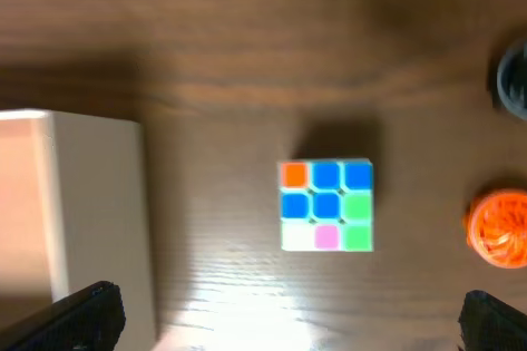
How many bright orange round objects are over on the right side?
There is one bright orange round object on the right.
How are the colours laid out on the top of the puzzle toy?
They form a three-by-three grid of squares in mixed colours, including blue, green, orange, pink and white.
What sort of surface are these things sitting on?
They are sitting on a brown surface that looks like wood, with a bright glare near the bottom.
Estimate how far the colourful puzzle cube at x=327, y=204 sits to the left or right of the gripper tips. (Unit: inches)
Right by 0.9 inches.
